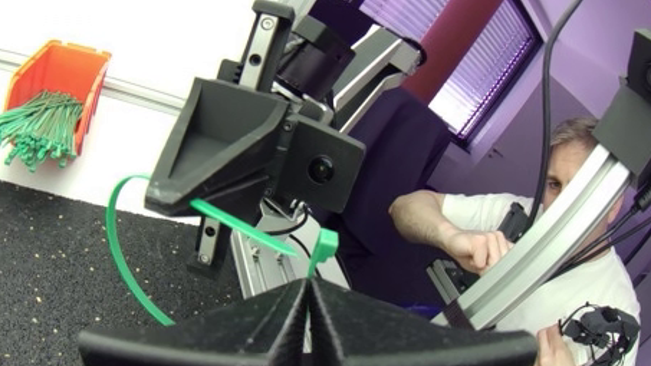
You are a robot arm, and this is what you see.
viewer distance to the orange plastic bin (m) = 0.48
